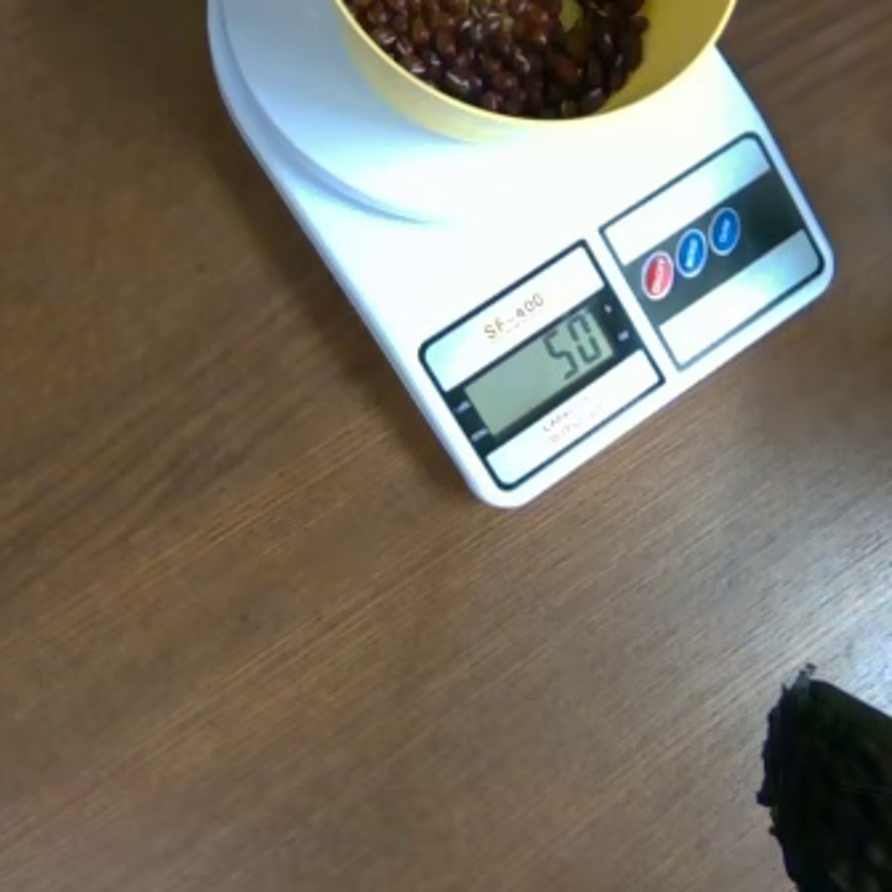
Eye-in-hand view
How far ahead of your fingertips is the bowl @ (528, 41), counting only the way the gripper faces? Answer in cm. ~20.8 centimeters
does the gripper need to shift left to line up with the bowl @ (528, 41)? no
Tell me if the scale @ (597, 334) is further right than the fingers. yes
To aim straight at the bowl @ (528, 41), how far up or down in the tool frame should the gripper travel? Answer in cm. 5.9 centimeters up
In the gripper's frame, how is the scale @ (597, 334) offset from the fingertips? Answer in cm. 7.1 centimeters right; 3.0 centimeters down; 19.7 centimeters forward
